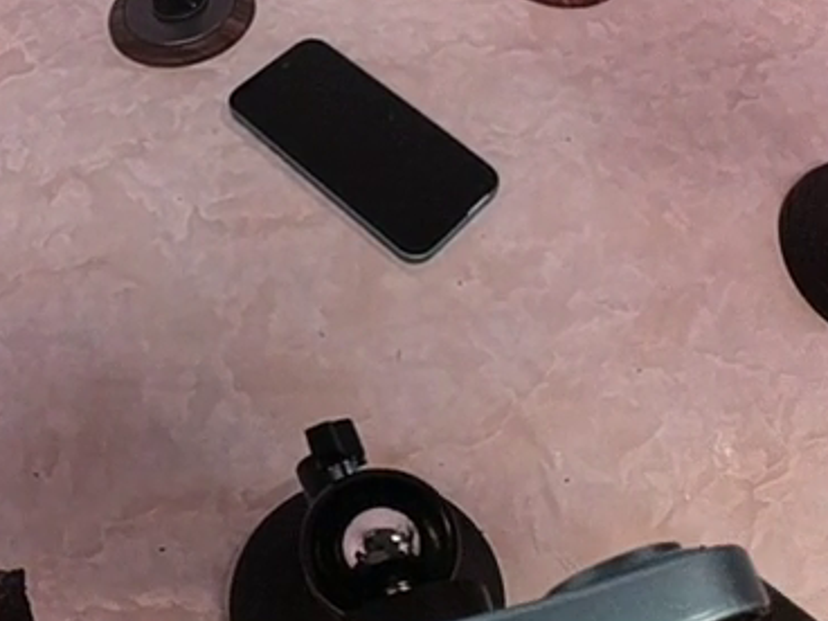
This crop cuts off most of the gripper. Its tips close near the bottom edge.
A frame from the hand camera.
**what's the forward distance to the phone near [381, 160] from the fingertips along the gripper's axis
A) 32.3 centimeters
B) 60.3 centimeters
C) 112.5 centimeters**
A

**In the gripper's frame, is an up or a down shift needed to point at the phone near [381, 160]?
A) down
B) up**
A

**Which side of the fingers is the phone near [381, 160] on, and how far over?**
1.6 centimeters right

